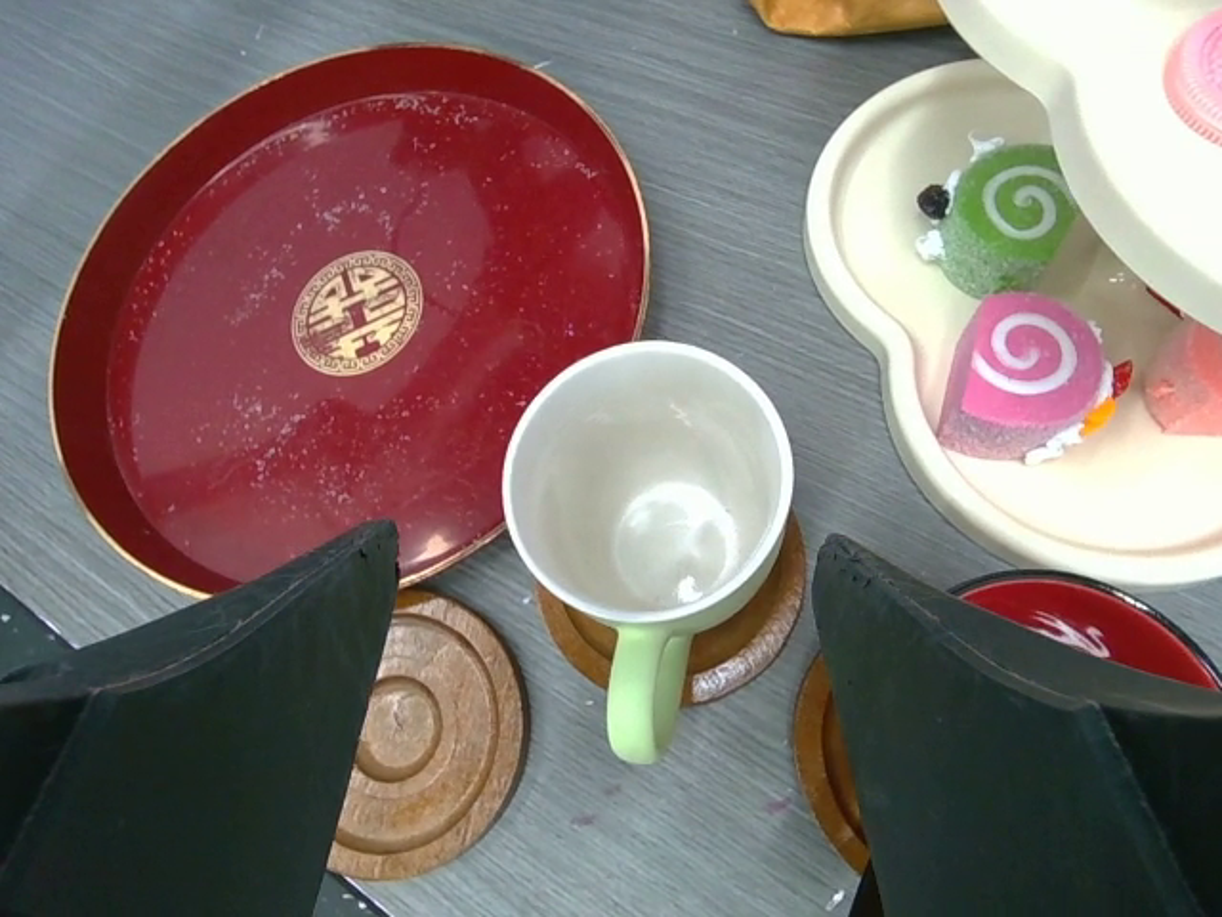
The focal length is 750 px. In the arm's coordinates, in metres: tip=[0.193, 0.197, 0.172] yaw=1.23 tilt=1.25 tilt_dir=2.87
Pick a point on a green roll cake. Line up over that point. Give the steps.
Green roll cake: pixel (1001, 211)
Where the gripper would land: (643, 598)
Gap right in the picture ≈ 0.136 m
Gap up in the picture ≈ 0.162 m
Picture right, in the arm's axes = (cos(yaw), sin(yaw)) = (cos(1.23), sin(1.23)) = (0.334, 0.942)
Picture up, in the arm's axes = (-sin(yaw), cos(yaw)) = (-0.942, 0.334)
Move = gap right × picture right + gap up × picture up = 0.136 × (0.334, 0.942) + 0.162 × (-0.942, 0.334) = (-0.107, 0.182) m
New position = tip + move = (0.193, 0.197) + (-0.107, 0.182) = (0.086, 0.379) m
Distance to move = √((-0.107)² + 0.182²) = 0.211 m
Lined up before the move (within 0.02 m)? 0.211 ≥ 0.02, so no
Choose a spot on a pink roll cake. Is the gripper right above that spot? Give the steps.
Pink roll cake: pixel (1022, 373)
Where the gripper would land: (643, 598)
Gap right in the picture ≈ 0.130 m
Gap up in the picture ≈ 0.090 m
Picture right, in the arm's axes = (cos(yaw), sin(yaw)) = (cos(1.23), sin(1.23)) = (0.334, 0.942)
Picture up, in the arm's axes = (-sin(yaw), cos(yaw)) = (-0.942, 0.334)
Move = gap right × picture right + gap up × picture up = 0.130 × (0.334, 0.942) + 0.090 × (-0.942, 0.334) = (-0.041, 0.153) m
New position = tip + move = (0.193, 0.197) + (-0.041, 0.153) = (0.152, 0.350) m
Distance to move = √((-0.041)² + 0.153²) = 0.158 m
Lined up (within 0.02 m)? 0.158 ≥ 0.02, so no
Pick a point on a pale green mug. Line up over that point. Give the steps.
Pale green mug: pixel (650, 495)
Where the gripper would land: (643, 598)
Gap right in the picture ≈ -0.011 m
Gap up in the picture ≈ 0.059 m
Picture right, in the arm's axes = (cos(yaw), sin(yaw)) = (cos(1.23), sin(1.23)) = (0.334, 0.942)
Picture up, in the arm's axes = (-sin(yaw), cos(yaw)) = (-0.942, 0.334)
Move = gap right × picture right + gap up × picture up = -0.011 × (0.334, 0.942) + 0.059 × (-0.942, 0.334) = (-0.059, 0.009) m
New position = tip + move = (0.193, 0.197) + (-0.059, 0.009) = (0.134, 0.206) m
Distance to move = √((-0.059)² + 0.009²) = 0.060 m
Lined up before the move (within 0.02 m)? 0.060 ≥ 0.02, so no
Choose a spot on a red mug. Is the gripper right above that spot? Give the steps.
Red mug: pixel (1089, 621)
Where the gripper would land: (643, 598)
Gap right in the picture ≈ 0.120 m
Gap up in the picture ≈ -0.005 m
Picture right, in the arm's axes = (cos(yaw), sin(yaw)) = (cos(1.23), sin(1.23)) = (0.334, 0.942)
Picture up, in the arm's axes = (-sin(yaw), cos(yaw)) = (-0.942, 0.334)
Move = gap right × picture right + gap up × picture up = 0.120 × (0.334, 0.942) + (-0.005) × (-0.942, 0.334) = (0.045, 0.111) m
New position = tip + move = (0.193, 0.197) + (0.045, 0.111) = (0.238, 0.308) m
Distance to move = √(0.045² + 0.111²) = 0.120 m
Lined up (within 0.02 m)? 0.120 ≥ 0.02, so no
